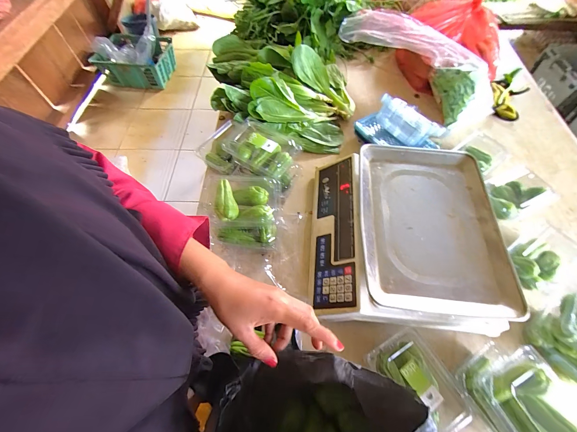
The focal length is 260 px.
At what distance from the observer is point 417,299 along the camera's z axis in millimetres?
393

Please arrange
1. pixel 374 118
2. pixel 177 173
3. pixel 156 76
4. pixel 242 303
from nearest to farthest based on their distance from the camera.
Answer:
pixel 242 303, pixel 374 118, pixel 177 173, pixel 156 76

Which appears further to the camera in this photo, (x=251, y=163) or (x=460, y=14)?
(x=460, y=14)

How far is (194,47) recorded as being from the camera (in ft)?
7.307

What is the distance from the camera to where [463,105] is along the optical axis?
0.700 meters

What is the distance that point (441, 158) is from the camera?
1.778 feet

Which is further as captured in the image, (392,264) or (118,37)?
(118,37)

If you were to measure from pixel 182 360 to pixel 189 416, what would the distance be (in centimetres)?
10.8

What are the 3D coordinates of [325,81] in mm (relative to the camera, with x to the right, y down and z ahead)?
(105, -377, 719)

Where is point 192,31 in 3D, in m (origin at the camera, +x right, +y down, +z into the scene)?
(-0.822, -1.585, 2.206)

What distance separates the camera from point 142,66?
176.9cm

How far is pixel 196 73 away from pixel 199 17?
0.681m

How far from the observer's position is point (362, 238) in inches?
17.50

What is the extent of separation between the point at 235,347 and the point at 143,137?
69.25 inches

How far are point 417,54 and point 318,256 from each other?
0.695m

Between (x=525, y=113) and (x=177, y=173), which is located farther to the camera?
(x=177, y=173)

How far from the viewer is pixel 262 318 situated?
0.892 feet

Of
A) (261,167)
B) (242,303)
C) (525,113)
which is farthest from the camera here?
(525,113)

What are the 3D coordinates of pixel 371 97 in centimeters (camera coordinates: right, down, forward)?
(26.9, -38.7, 83.5)

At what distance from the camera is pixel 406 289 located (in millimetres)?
403

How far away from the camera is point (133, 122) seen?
1.792m

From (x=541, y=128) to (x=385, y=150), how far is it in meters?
0.592

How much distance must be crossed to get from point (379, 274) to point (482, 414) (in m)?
0.241
